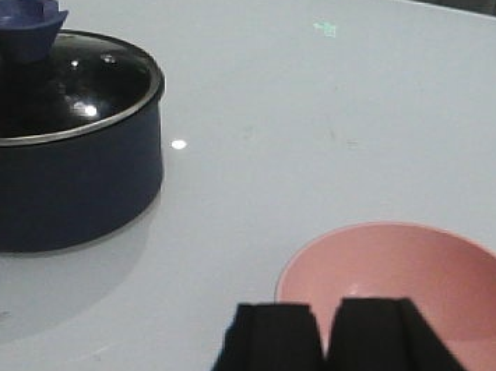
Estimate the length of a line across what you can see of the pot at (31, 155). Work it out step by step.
Physical size ≈ 12.3 cm
Edges: (14, 62), (14, 251)
Size in the image = 251 - 62 = 189 px
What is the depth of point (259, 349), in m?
0.095
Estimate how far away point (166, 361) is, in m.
0.382
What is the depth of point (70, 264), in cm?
44.7
